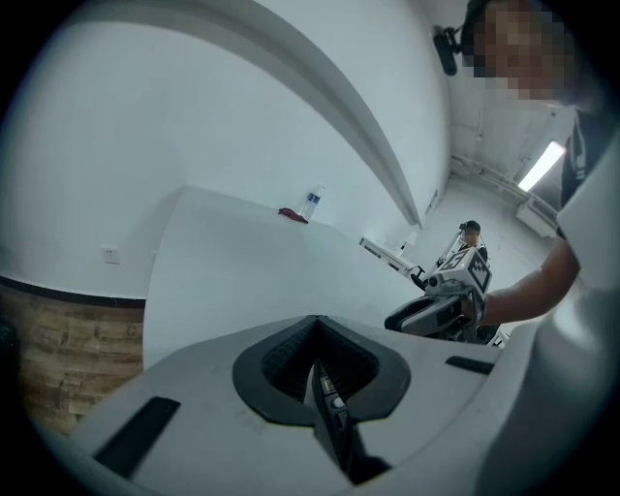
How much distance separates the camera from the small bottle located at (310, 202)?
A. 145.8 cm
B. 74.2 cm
B. 74.2 cm
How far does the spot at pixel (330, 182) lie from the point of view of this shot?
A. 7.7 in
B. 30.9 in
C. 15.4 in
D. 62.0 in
B. 30.9 in
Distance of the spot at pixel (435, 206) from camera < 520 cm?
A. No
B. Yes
B. Yes
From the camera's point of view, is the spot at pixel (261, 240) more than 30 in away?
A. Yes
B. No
B. No
